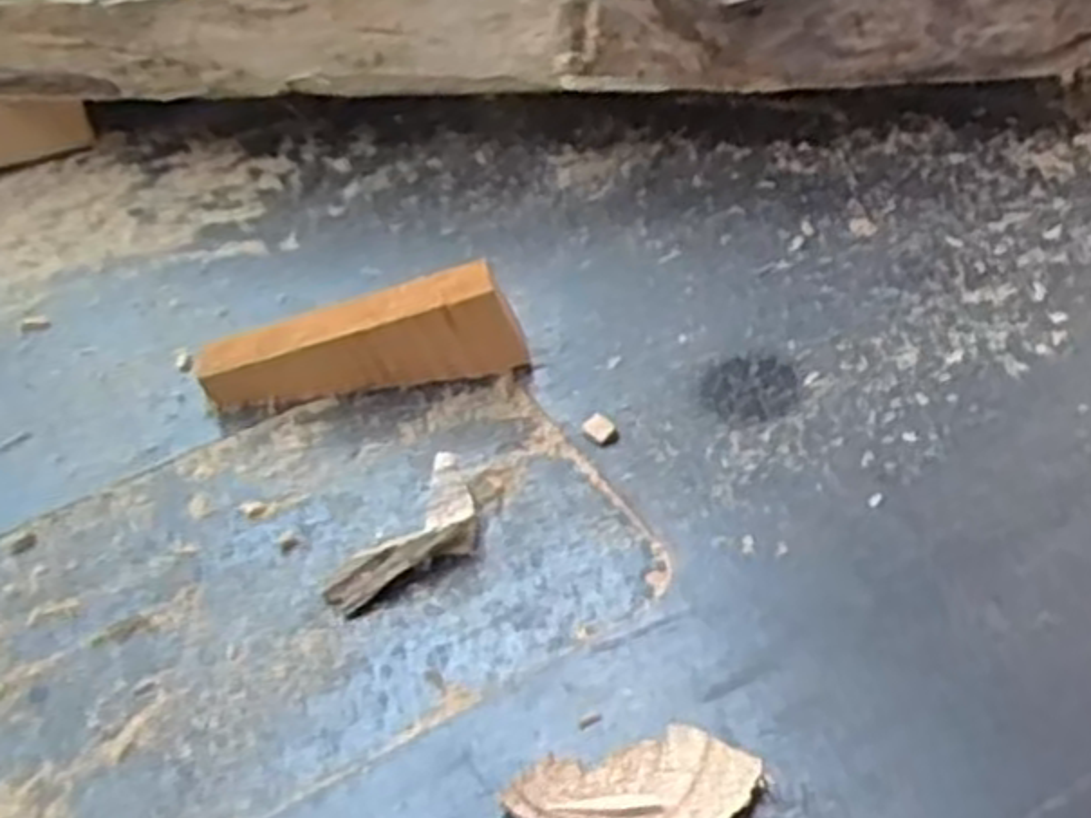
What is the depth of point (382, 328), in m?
0.395
